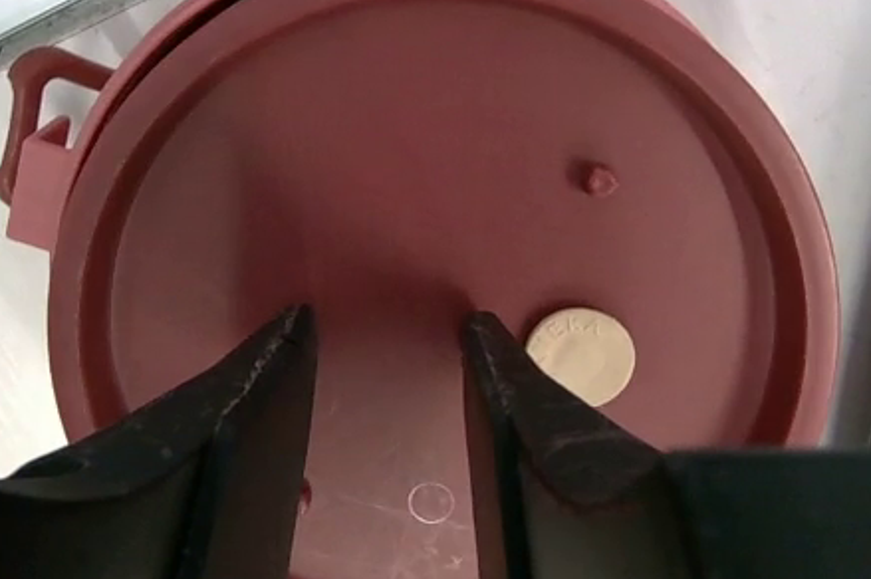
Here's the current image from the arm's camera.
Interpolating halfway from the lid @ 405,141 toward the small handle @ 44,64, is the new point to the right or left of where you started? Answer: left
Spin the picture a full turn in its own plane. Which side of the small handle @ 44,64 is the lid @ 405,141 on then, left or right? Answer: right
